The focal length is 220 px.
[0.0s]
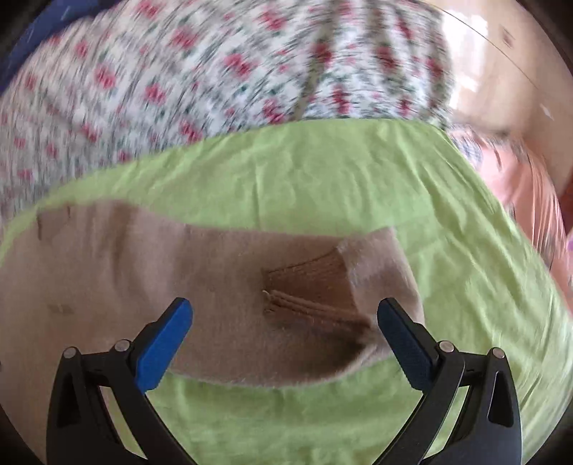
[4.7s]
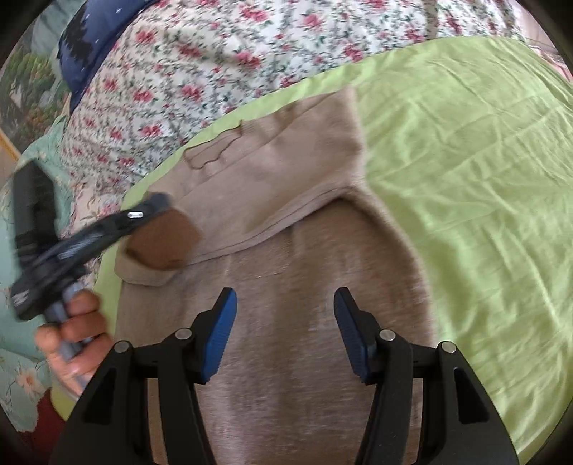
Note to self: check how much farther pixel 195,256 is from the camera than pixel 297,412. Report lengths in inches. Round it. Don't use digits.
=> six inches
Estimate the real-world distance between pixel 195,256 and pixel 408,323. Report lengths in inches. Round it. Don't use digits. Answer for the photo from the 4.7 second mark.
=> ten inches
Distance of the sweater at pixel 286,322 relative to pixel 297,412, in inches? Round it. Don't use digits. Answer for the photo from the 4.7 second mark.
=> three inches
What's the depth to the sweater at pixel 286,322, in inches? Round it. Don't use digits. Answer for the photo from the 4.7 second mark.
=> seven inches
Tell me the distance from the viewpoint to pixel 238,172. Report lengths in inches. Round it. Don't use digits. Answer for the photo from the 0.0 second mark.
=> ten inches
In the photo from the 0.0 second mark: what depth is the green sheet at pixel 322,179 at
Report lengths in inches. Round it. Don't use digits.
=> ten inches
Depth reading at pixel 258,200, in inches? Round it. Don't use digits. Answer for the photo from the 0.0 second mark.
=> nine inches
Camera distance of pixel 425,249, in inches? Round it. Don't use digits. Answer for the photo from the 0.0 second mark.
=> eight inches
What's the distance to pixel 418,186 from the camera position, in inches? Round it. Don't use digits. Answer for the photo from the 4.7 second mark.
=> six inches
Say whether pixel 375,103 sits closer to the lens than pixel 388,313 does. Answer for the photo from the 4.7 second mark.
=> nope
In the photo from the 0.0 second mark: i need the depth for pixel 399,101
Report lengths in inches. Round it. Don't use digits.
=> thirteen inches
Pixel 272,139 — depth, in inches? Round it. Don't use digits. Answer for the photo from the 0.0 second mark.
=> twelve inches
